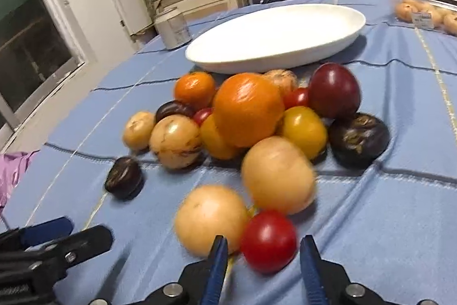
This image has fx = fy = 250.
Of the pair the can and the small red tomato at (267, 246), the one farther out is the can.
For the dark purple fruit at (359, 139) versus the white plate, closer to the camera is the dark purple fruit.
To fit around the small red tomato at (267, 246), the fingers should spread 31 millimeters.
